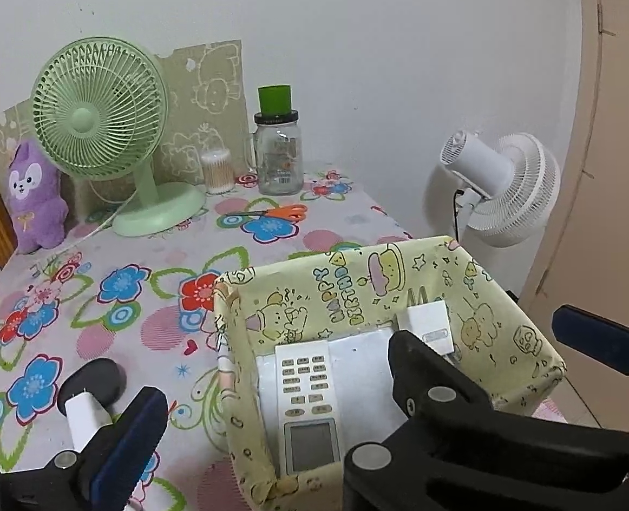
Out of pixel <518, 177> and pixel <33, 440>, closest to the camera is pixel <33, 440>.
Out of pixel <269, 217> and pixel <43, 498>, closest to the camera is pixel <43, 498>.
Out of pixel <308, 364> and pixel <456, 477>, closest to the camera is pixel <456, 477>.
